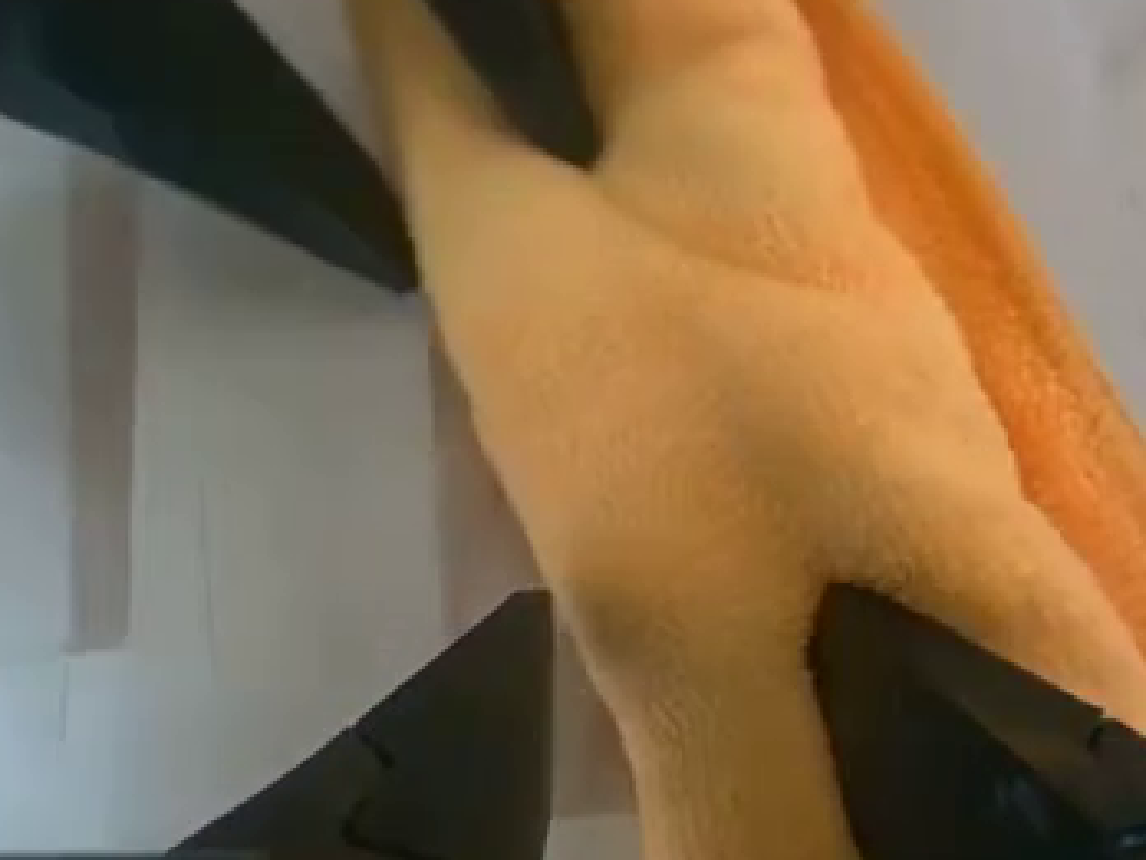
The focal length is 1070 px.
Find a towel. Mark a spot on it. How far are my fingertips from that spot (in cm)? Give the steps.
Where the fingertips would meet: pixel (687, 623), depth ~ 10.9 cm
Towel: pixel (795, 406), depth ~ 10.7 cm
Forward = object depth - fingertip depth = 10.7 - 10.9 = -0.2 cm
Right of the fingertips ~ 1.1 cm
Down from the fingertips ~ -2.2 cm
Total distance = sqrt(forward**2 + right**2 + down**2) = sqrt((-0.2)**2 + 1.1**2 + (-2.2)**2) = 2.5 cm
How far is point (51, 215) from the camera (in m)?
0.146
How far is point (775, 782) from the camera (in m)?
0.101
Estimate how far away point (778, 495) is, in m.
0.106
